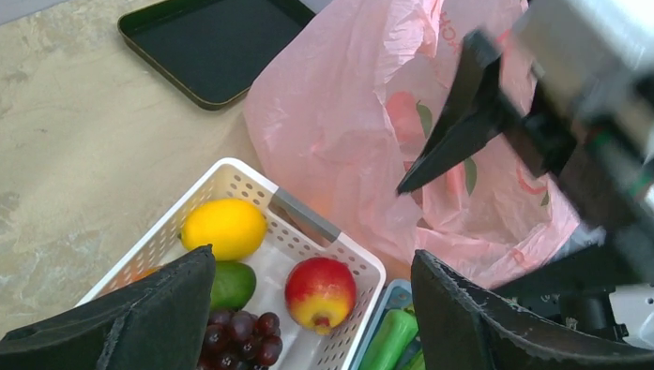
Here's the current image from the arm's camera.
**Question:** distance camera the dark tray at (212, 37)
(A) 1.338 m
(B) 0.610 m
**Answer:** (B) 0.610 m

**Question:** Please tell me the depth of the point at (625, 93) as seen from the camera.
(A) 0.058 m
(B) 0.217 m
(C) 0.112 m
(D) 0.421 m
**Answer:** (C) 0.112 m

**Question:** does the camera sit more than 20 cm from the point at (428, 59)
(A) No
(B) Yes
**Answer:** (B) Yes

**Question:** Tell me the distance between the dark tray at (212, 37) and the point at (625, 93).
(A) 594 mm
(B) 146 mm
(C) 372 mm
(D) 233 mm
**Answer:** (A) 594 mm

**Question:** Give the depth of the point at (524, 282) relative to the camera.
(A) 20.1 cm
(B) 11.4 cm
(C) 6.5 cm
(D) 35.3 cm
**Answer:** (A) 20.1 cm

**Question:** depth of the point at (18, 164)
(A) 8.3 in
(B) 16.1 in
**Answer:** (B) 16.1 in

